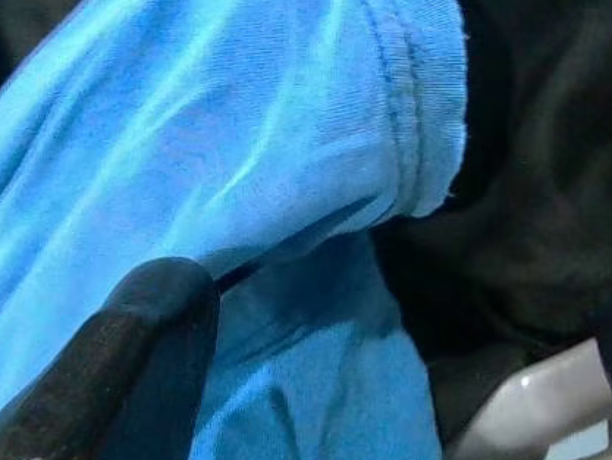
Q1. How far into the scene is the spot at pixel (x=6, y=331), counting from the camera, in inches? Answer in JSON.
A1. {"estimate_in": 5.3}

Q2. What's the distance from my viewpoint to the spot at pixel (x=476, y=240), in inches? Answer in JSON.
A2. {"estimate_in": 6.5}

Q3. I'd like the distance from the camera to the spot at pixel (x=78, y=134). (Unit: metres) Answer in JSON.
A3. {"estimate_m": 0.142}

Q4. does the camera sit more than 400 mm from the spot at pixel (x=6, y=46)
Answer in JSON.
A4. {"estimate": false}

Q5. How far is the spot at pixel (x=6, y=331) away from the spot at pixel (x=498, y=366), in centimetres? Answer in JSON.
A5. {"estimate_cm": 12.0}

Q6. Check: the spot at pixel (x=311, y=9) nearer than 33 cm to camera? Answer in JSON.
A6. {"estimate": true}

